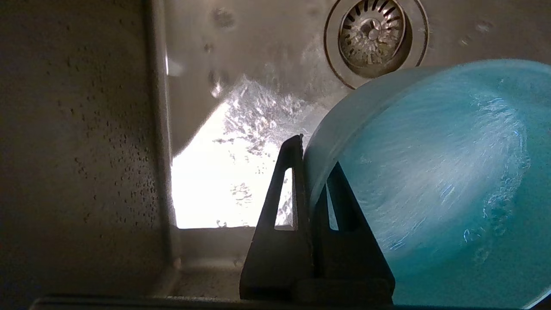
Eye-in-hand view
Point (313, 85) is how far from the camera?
31.3 cm
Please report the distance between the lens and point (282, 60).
30.4 cm
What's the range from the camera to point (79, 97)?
18.0 cm
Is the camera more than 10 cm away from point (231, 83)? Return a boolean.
True
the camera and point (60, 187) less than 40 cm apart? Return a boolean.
True
